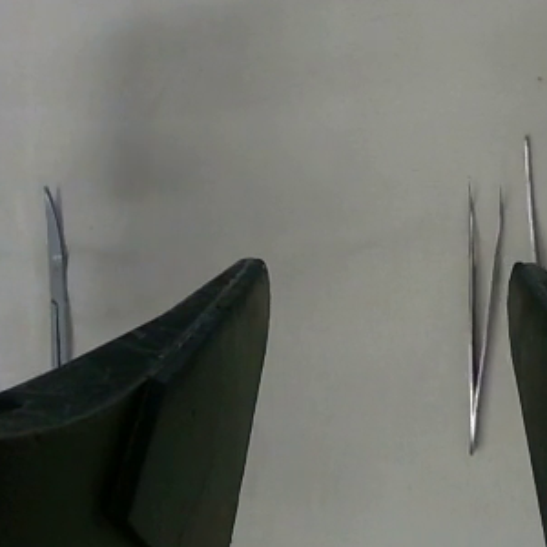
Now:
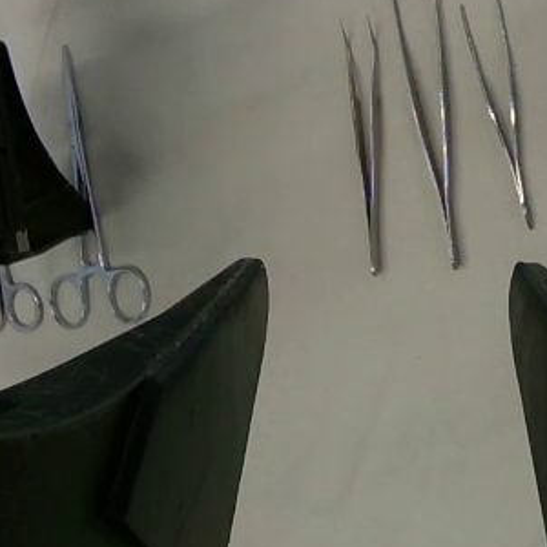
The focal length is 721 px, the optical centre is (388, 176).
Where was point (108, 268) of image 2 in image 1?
hidden
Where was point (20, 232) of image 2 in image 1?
moved
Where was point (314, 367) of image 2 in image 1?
[394, 534]
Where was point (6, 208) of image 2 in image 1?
moved
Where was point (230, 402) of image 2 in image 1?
on the gripper
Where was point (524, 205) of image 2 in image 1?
out of view
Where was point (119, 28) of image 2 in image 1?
[218, 138]
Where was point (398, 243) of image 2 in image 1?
[502, 426]
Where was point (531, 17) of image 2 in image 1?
out of view
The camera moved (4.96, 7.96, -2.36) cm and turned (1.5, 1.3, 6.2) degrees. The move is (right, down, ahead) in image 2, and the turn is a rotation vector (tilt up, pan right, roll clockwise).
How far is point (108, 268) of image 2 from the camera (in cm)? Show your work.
Match in image 1: hidden, so can't triangulate
Depth ≈ 39.0 cm
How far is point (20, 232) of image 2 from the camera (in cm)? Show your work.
Match in image 1: it moved, so can't triangulate
Depth ≈ 31.0 cm
